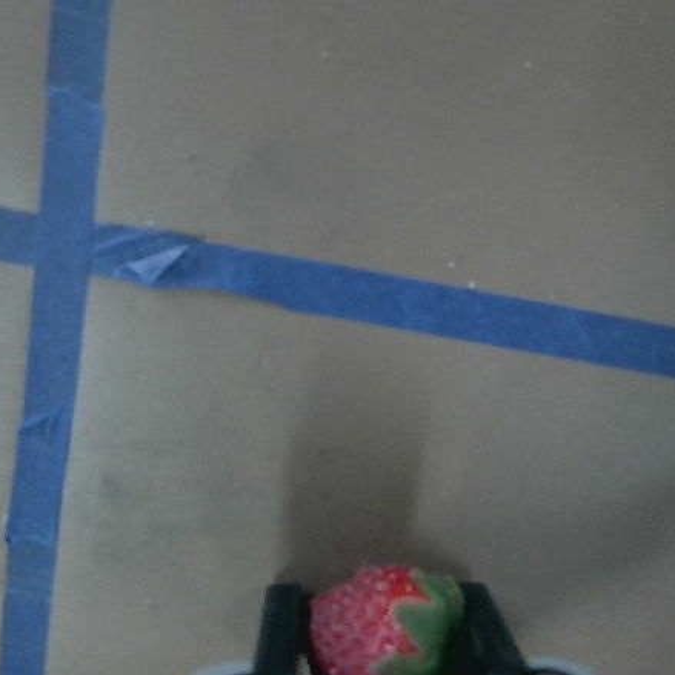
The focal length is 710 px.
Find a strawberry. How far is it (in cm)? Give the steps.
Pixel: (383, 629)
Opposite edges: (311, 651), (448, 651)
Span in pixels = 448 - 311 = 137 px
Real span ~ 2.5 cm
Depth = focal length * real span / span in pixels = 710 * 2.5 / 137 = 13.0 cm
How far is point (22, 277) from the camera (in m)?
0.135
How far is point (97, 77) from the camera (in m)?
0.125
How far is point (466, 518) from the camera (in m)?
0.149
